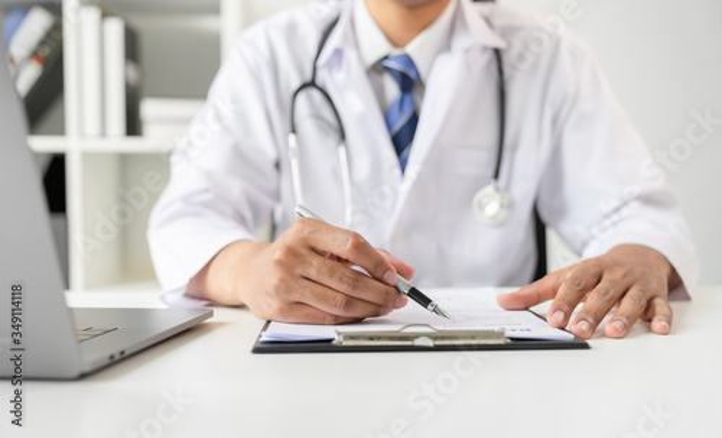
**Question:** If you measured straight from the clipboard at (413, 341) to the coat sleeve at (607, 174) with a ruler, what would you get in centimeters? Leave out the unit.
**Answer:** 48.0

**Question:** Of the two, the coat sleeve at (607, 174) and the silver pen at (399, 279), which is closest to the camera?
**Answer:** silver pen

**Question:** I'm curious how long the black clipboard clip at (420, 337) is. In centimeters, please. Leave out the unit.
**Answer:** 10.8

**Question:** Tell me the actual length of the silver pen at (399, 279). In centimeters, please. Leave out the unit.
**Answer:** 13.4

